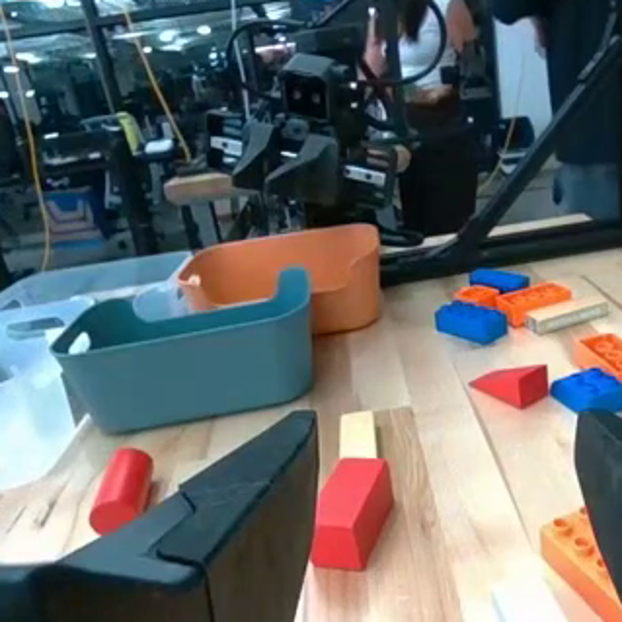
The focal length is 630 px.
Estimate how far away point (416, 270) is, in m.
0.767
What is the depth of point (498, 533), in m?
0.348
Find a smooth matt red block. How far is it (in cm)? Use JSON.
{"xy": [119, 504], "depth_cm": 37.9}
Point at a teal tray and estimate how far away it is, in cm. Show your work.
Position in the image: (176, 371)
Opposite edges: (66, 375), (311, 332)
Size in pixels = sqrt((311 - 66)^2 + (375 - 332)^2) = 249 px
True size ≈ 18.8 cm
Distance = focal length * true size / size in pixels = 630 * 18.8 / 249 = 47.6 cm
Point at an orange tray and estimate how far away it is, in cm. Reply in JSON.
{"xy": [229, 275], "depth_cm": 73.7}
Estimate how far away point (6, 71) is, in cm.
406.0
